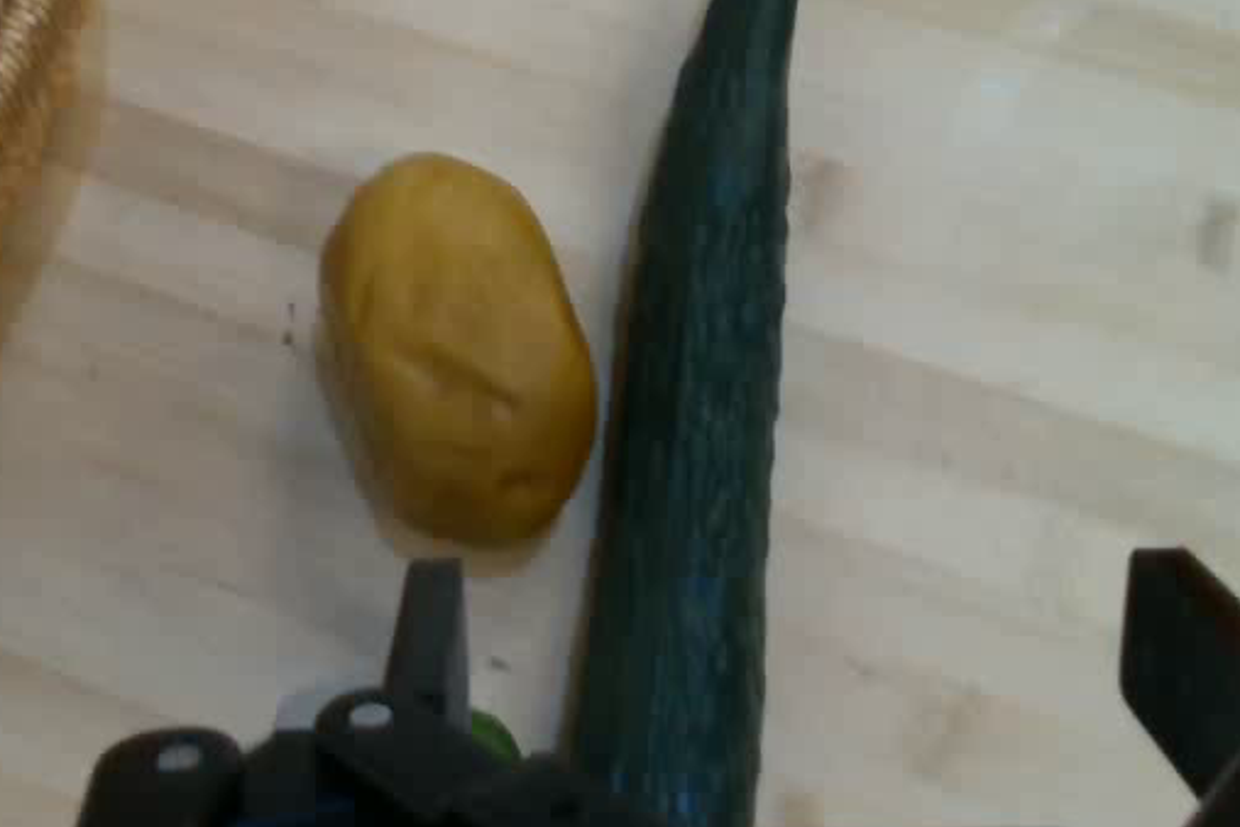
For a robot that picked up the potato, which way would it carry it to reach the cucumber, left or right in the frame? -> right
Can you tell me if the potato is too wide for a gripper that opens to 9 centimeters? -> No
In this photo, which way must the potato travel vertically to reach the cucumber: up or down? -> down
